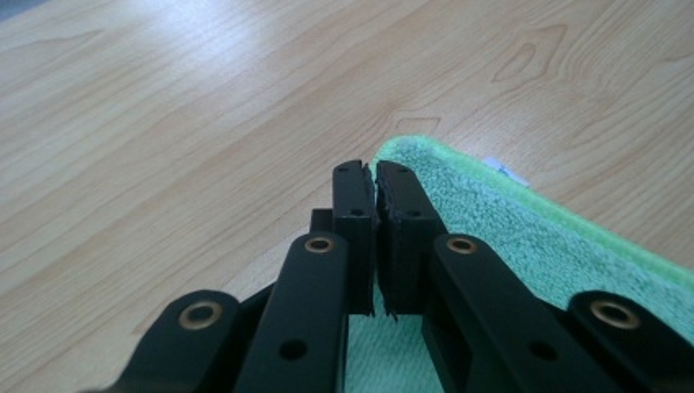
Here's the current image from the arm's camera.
(1) Estimate the distance from the camera to the spot at pixel (414,72).
Solution: approx. 18 centimetres
(2) what is distance of the spot at pixel (563,133) to the camera
Solution: approx. 16 centimetres
(3) Of the two, the spot at pixel (624,45) and the spot at pixel (133,195), which one is farther back?
Solution: the spot at pixel (624,45)
(4) What is the depth value of the spot at pixel (49,94)?
Solution: approx. 18 centimetres
(5) How far into the scene is the spot at pixel (126,45), counting from the camera?
Solution: approx. 20 centimetres
(6) Quick one: depth of the spot at pixel (167,230)?
Solution: approx. 15 centimetres
(7) Estimate the distance that separates the spot at pixel (414,72) and the spot at pixel (49,94).
Solution: approx. 19 centimetres
